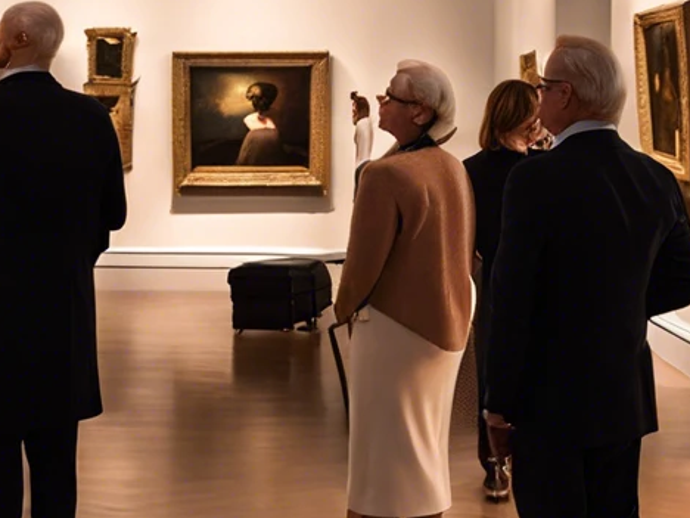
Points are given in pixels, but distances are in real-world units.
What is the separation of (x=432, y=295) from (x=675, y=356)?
7266mm

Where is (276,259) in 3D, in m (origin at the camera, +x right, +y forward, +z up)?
(-0.69, 15.95, 0.00)

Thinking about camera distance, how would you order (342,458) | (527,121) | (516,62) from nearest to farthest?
(527,121) < (342,458) < (516,62)

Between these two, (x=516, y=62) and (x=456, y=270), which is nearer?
(x=456, y=270)

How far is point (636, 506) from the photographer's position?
17.0 ft

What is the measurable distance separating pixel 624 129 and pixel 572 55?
9.25 metres

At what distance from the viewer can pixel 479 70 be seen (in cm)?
1962

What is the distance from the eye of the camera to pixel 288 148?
19.2 meters

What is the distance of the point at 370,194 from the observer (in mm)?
5897

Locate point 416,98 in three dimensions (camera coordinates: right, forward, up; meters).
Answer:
(0.26, 6.00, 0.60)

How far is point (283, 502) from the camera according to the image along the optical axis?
8.52 m

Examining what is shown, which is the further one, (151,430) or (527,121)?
(151,430)

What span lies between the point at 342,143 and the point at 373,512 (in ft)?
43.5

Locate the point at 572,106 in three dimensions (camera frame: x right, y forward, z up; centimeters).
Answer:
(71, 511, 48)

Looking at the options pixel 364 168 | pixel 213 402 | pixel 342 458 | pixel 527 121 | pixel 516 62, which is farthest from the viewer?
pixel 516 62

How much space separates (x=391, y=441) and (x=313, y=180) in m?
13.0

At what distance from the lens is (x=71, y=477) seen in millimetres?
6013

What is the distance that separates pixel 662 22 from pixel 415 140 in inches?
267

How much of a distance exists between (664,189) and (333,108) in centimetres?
1424

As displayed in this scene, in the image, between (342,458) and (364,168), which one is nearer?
(364,168)

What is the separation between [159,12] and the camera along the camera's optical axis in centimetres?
1890

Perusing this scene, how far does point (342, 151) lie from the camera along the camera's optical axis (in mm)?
19308

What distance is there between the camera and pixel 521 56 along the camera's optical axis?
17.7 m
